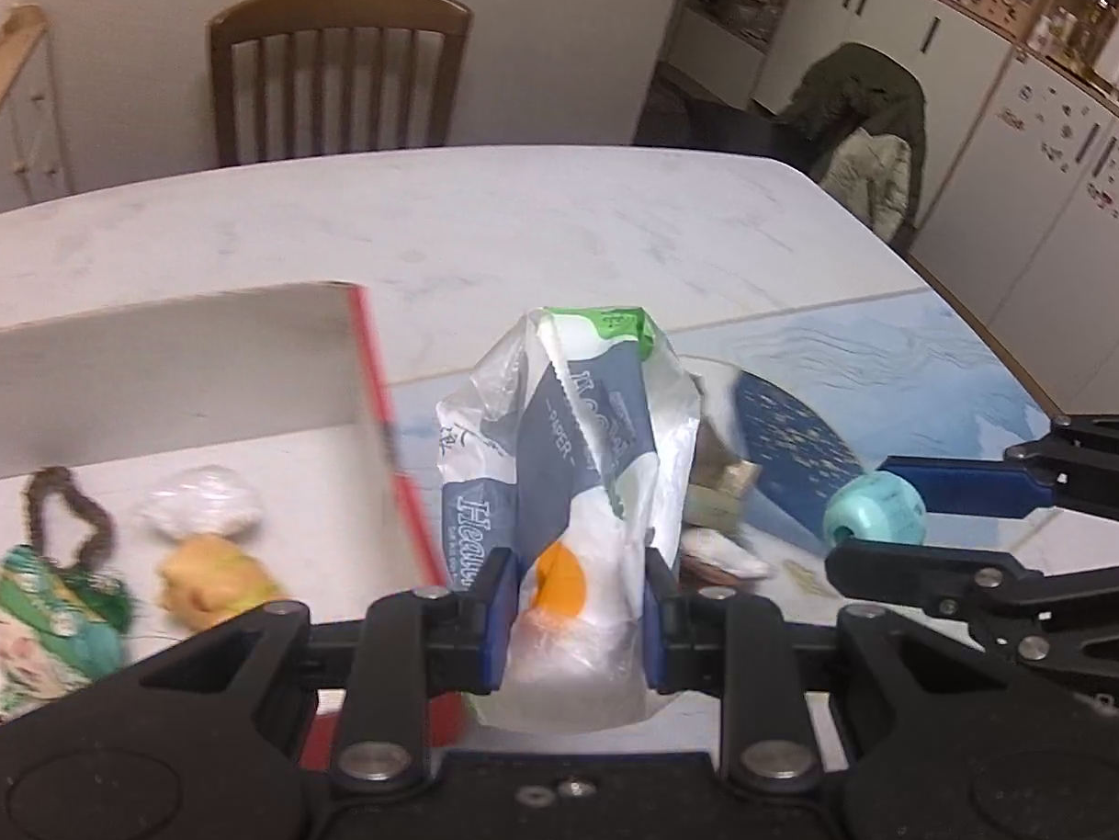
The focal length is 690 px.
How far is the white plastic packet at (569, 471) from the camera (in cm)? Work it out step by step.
Actual size ~ 9.9 cm
Opposite edges: (567, 309), (573, 731)
Apparent size = sqrt((573 - 567)**2 + (731 - 309)**2) = 422 px
Distance = focal length * actual size / apparent size = 690 * 9.9 / 422 = 16.2 cm
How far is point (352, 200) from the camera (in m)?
0.550
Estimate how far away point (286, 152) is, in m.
1.066
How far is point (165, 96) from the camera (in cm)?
94.8
